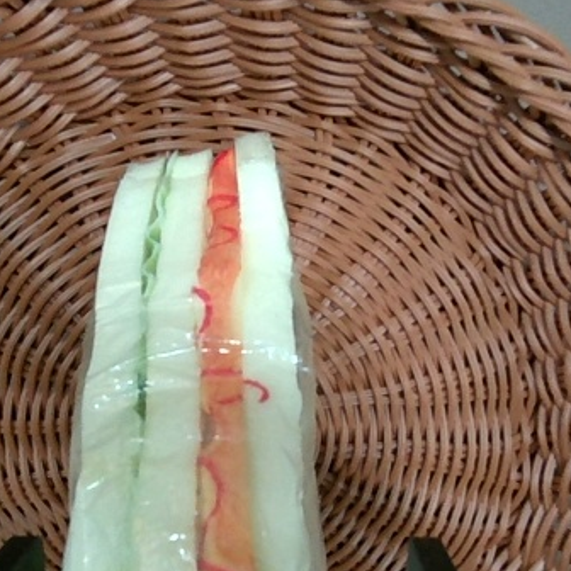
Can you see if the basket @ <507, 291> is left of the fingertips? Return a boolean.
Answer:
False
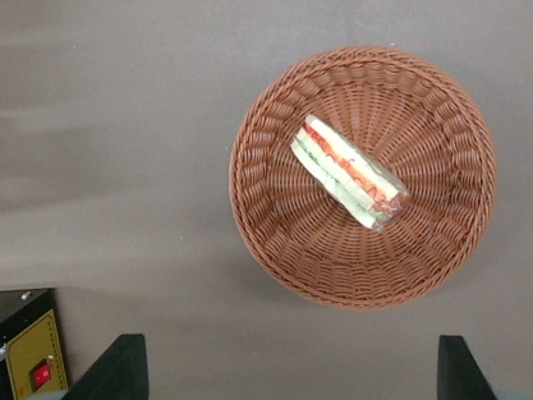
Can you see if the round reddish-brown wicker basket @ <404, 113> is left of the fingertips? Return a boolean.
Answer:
False
